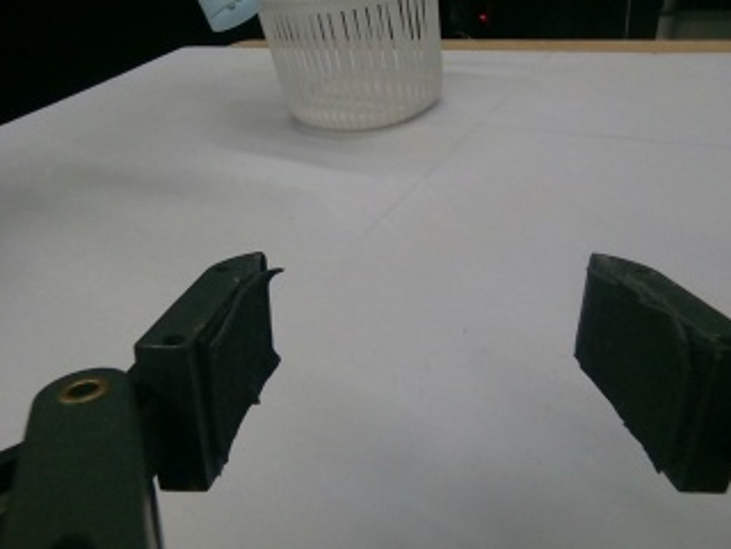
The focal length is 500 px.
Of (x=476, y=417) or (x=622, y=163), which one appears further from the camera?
(x=622, y=163)

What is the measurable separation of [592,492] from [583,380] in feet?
0.127

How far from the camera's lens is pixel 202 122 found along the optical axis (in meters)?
0.434

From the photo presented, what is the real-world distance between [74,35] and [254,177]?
0.658 meters

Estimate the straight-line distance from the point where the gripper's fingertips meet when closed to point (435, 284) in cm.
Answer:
10.3

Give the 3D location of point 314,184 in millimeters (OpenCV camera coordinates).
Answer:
(-31, -55, 306)

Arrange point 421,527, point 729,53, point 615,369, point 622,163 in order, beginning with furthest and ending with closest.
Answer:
point 729,53 → point 622,163 → point 421,527 → point 615,369

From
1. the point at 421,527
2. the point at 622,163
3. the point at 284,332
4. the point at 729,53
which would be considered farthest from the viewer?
the point at 729,53

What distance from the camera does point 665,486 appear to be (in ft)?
0.436

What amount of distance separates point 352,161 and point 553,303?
0.572 feet

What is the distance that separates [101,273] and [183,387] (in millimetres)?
235

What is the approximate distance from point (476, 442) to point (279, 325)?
9.7cm

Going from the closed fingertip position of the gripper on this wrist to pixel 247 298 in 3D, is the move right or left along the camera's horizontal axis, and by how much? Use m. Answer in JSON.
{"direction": "left", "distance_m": 0.034}

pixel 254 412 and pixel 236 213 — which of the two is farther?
pixel 236 213

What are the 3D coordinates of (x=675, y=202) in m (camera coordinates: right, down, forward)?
(0.144, -0.033, 0.224)

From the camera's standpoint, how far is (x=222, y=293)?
83 mm

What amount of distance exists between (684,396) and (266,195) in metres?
0.268

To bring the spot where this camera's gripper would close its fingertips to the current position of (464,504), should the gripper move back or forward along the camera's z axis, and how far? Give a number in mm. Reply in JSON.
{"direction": "forward", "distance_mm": 29}

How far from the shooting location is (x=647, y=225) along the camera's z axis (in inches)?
8.50

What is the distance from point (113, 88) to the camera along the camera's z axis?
576 mm

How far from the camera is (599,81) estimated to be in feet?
1.140

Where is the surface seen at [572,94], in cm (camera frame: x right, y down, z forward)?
(14.4, -12.5, 33.8)

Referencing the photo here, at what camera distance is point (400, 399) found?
0.172 m

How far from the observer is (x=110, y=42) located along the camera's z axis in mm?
822

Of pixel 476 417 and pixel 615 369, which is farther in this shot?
pixel 476 417

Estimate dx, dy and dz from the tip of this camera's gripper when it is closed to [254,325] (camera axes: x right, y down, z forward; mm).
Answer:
(-33, 3, -23)

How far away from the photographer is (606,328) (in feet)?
0.301
